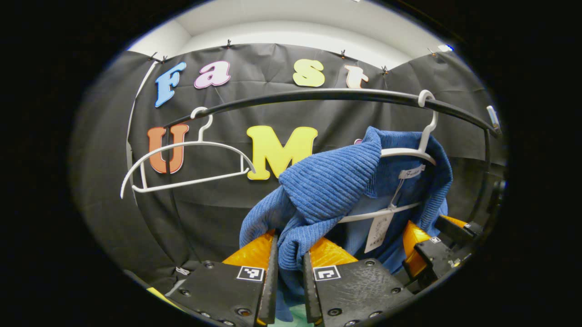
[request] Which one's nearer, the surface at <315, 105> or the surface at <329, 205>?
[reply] the surface at <329, 205>
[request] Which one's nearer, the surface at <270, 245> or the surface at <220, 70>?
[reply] the surface at <270, 245>
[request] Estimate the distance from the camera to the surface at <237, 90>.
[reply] 56.6 cm
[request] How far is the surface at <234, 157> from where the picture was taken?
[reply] 60.7 cm
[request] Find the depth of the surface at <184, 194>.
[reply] 58.1 cm
